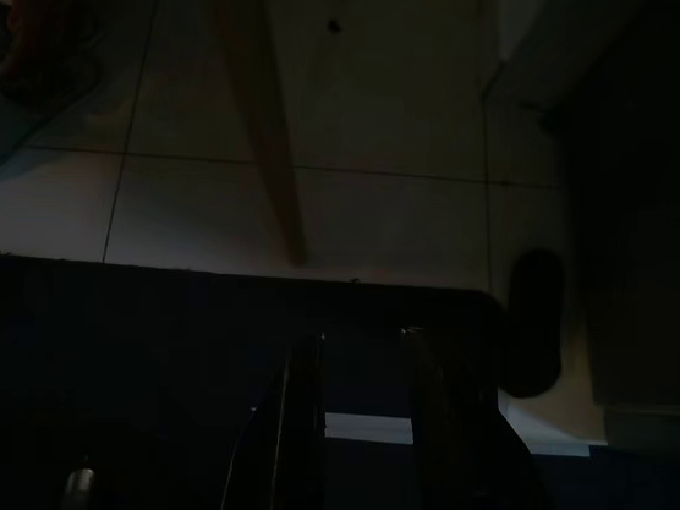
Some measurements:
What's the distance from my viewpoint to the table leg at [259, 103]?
Approx. 22.9 cm.
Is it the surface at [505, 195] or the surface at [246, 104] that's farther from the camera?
The surface at [505, 195].
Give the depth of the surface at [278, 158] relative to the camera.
Approx. 27.3 cm.
